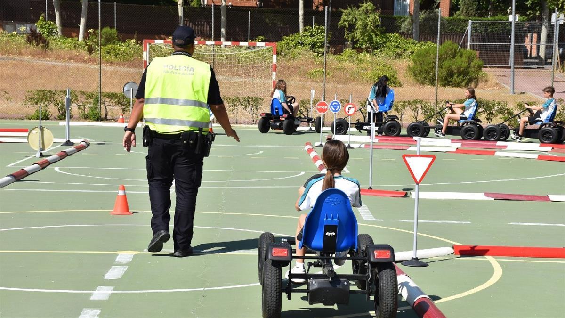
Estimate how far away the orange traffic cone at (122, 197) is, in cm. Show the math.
Endpoints: (121, 184), (121, 214)
Actual size ≈ 37.6 cm
Apparent size = 214 - 184 = 30 px
Focal length ≈ 920 px
Distance = focal length * actual size / apparent size = 920 * 37.6 / 30 = 1153.1 cm
